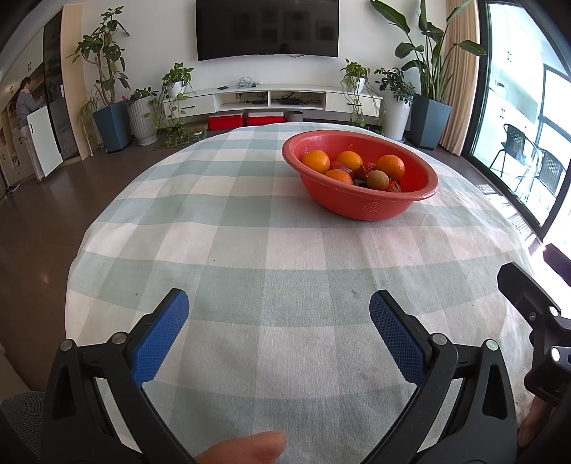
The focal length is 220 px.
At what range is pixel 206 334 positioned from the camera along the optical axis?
14.1 cm

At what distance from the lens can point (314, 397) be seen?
0.109 m

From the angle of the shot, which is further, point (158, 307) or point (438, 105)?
point (438, 105)

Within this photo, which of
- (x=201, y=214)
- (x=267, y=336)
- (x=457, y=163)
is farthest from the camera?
(x=457, y=163)

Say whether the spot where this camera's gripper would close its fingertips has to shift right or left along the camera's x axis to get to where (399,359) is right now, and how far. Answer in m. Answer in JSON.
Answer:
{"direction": "right", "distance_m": 0.051}

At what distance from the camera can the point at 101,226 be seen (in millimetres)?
220

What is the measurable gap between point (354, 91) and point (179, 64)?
5.393 feet

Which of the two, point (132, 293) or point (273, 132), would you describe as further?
point (273, 132)

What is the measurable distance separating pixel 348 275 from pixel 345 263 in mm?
14

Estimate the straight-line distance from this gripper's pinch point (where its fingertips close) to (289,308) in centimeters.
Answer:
4.1

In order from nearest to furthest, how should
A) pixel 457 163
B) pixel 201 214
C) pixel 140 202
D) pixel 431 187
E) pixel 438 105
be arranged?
1. pixel 431 187
2. pixel 201 214
3. pixel 140 202
4. pixel 438 105
5. pixel 457 163

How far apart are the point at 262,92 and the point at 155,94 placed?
1.098 metres

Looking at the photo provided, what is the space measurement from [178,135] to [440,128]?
2.581 metres

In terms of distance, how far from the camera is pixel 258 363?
0.127 meters

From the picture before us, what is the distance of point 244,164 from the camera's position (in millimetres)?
339

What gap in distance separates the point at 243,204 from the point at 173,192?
0.106m

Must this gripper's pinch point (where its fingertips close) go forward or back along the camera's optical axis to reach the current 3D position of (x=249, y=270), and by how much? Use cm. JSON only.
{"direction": "forward", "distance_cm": 5.7}

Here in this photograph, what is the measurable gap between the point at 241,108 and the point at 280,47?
0.733 m

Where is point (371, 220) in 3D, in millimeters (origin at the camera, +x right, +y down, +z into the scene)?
(101, -9, 224)

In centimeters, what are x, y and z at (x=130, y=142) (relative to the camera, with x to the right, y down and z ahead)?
(-165.5, -96.3, 192.5)

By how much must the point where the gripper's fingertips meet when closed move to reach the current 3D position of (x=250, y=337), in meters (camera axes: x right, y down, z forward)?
(-0.019, 0.042, 0.011)

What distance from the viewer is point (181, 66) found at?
1.534 meters

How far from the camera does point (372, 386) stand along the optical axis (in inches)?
4.37

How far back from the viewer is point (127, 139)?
1.868 metres

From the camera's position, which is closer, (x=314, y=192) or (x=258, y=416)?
(x=258, y=416)

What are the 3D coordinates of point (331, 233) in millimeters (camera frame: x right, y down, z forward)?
(55, 5, 222)

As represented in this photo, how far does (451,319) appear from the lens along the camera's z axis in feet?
0.455
